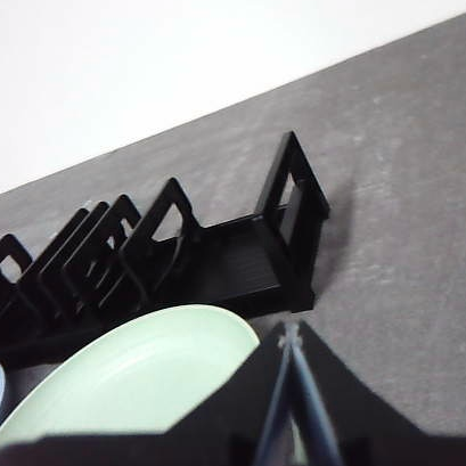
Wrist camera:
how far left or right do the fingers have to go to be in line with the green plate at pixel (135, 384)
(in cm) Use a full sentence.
Lining my fingers up with the green plate at pixel (135, 384) takes a sideways move of 10.6 cm to the left.
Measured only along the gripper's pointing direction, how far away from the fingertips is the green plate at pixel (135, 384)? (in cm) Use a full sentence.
For the fingertips to be even with the green plate at pixel (135, 384), the arm must advance 17.6 cm.
